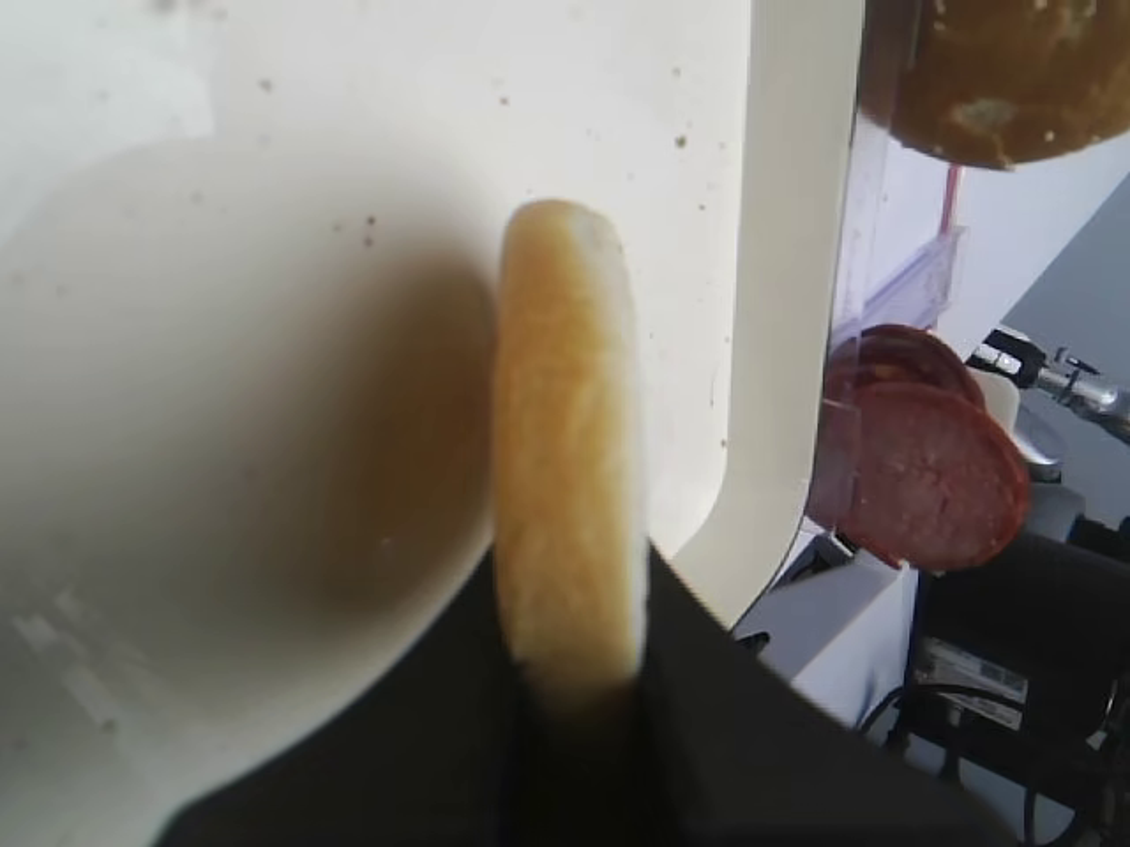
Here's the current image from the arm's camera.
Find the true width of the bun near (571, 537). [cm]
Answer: 1.4 cm
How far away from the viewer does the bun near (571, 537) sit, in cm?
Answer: 7.7 cm
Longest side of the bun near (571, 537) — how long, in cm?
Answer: 5.2 cm
